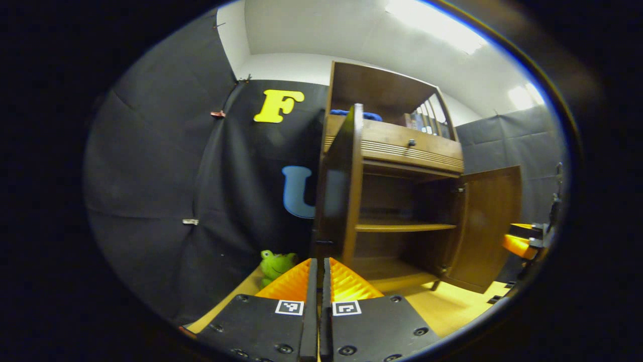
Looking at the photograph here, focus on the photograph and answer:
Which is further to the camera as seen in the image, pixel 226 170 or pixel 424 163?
pixel 226 170

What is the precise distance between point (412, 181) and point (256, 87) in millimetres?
1234

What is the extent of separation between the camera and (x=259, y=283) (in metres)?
0.52

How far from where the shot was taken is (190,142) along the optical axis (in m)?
0.58

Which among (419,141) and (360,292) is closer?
(360,292)

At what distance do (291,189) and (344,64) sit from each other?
0.80 m

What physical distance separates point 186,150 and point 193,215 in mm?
390

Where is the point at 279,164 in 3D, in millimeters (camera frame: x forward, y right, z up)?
(865, -227, 121)

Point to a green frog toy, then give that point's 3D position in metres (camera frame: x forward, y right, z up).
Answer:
[276, 263], at (0.485, -0.154, -0.320)

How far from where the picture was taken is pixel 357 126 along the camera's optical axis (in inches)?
6.87

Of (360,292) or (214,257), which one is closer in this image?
(360,292)

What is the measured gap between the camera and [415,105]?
772 mm

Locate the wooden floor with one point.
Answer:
[452, 312]

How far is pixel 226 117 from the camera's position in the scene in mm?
803

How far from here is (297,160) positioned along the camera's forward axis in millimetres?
883

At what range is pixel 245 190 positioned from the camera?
0.81m

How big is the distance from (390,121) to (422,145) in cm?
48.2

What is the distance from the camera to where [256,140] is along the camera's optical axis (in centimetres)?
84.8

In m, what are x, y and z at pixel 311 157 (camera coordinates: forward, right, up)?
(0.897, -0.050, 0.169)
